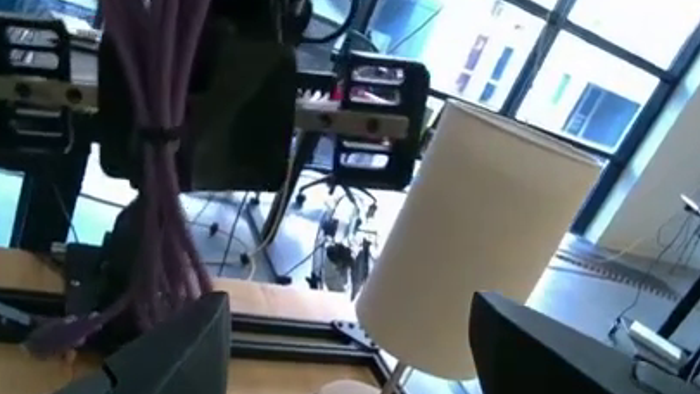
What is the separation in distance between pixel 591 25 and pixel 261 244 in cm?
310.4

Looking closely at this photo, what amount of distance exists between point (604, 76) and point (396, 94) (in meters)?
4.924

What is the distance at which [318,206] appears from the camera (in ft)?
11.962

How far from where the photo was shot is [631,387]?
6.9 cm

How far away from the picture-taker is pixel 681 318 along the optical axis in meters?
3.559

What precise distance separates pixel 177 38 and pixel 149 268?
65 mm

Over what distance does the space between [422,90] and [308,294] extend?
0.729 m

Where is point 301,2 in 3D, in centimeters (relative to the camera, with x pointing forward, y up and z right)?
(26.7, 9.2, -2.3)

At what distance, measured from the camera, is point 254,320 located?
79.0cm

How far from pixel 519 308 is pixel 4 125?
0.732ft

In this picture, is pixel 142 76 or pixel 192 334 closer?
pixel 192 334

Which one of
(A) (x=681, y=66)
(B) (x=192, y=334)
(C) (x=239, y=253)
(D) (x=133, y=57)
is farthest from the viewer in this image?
(A) (x=681, y=66)

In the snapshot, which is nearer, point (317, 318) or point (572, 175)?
point (572, 175)

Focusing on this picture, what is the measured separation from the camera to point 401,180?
0.253 m

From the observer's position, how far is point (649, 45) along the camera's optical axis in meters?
4.643

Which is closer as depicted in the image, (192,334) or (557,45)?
(192,334)

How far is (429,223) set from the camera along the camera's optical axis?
0.540 m

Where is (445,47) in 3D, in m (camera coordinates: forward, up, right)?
(4.064, 1.057, 0.664)

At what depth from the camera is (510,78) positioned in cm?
435.9

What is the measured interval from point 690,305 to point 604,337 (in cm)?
59.6

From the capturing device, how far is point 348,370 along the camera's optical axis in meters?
0.796

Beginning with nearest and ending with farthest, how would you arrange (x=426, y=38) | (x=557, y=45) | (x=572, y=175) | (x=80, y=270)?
(x=572, y=175)
(x=80, y=270)
(x=426, y=38)
(x=557, y=45)

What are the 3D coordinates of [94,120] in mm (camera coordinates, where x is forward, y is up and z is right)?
(225, 32, -106)
